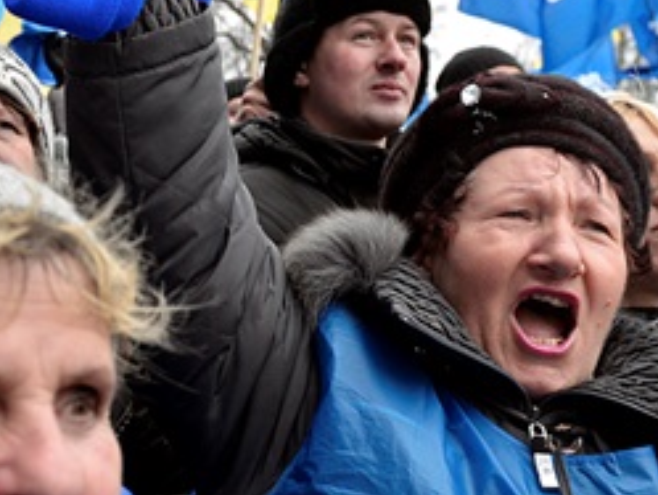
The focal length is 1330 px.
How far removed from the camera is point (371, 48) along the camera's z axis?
3515mm

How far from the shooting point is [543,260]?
2072 millimetres

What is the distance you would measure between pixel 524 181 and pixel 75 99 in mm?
775

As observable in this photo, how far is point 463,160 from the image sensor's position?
7.17 feet

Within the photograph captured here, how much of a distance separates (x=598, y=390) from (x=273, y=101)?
177cm

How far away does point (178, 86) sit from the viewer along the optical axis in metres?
1.69

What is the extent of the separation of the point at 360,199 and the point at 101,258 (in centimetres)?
205

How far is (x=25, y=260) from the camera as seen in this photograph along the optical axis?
124cm

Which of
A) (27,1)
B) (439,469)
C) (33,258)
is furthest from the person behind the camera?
(439,469)

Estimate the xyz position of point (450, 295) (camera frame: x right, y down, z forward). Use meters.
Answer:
(0.19, 0.07, 2.14)

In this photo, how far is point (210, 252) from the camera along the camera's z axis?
1.74 m

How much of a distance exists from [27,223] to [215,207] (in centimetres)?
51

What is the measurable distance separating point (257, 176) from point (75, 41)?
150 cm

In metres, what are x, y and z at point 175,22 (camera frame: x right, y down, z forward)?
(-0.20, -0.29, 1.70)

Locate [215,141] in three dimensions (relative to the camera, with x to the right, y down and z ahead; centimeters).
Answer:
(-15, -14, 175)

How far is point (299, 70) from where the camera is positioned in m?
3.57

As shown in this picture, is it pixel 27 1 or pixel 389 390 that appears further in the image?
pixel 389 390

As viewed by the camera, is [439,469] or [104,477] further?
[439,469]

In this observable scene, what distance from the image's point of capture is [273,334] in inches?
73.8

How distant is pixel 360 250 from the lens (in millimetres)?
2057

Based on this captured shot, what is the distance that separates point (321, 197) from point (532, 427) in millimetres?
1281

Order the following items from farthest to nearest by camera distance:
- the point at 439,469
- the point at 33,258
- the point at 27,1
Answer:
the point at 439,469 → the point at 27,1 → the point at 33,258

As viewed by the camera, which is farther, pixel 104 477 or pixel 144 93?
pixel 144 93
